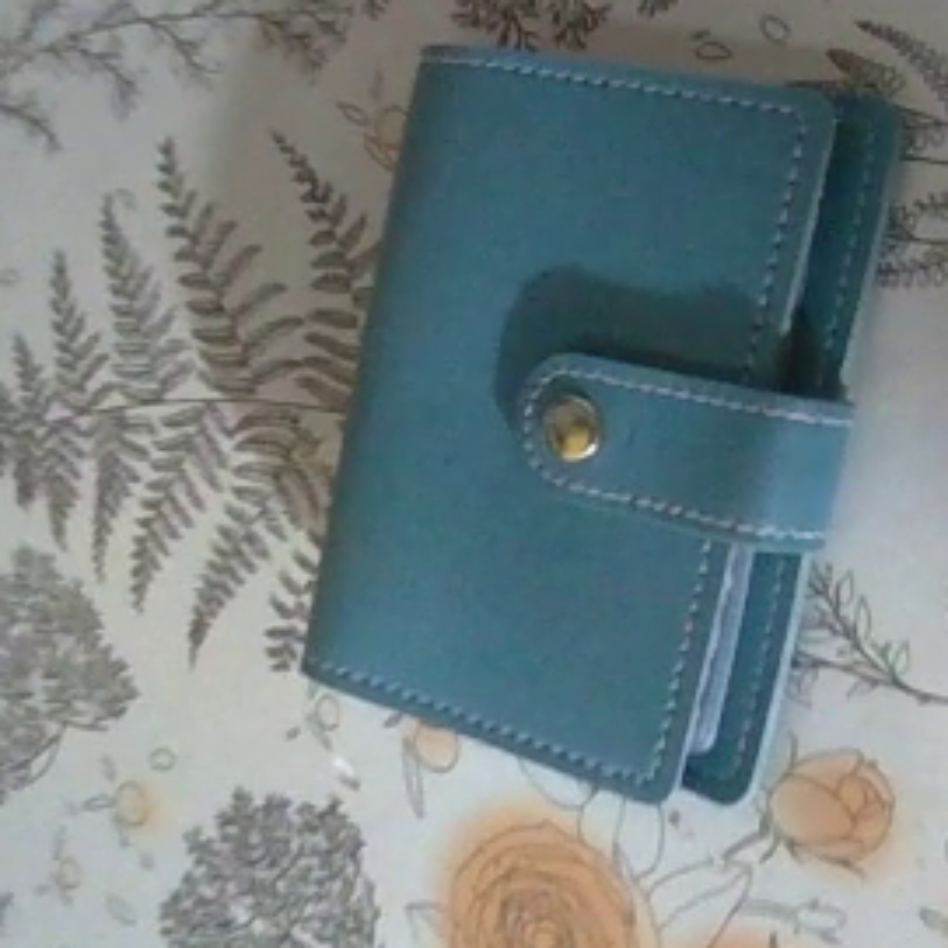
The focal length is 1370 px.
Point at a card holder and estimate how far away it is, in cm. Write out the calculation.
Location: (596, 439)
Edge pixels: (534, 756), (666, 73)
Size in the image = sqrt((666 - 534)^2 + (756 - 73)^2) = 696 px
Actual size: about 10.2 cm
Distance from the camera = focal length * actual size / size in the image = 1370 * 10.2 / 696 = 20.1 cm
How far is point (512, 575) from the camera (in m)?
0.207
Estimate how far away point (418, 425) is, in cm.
21.4
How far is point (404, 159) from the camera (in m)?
0.218
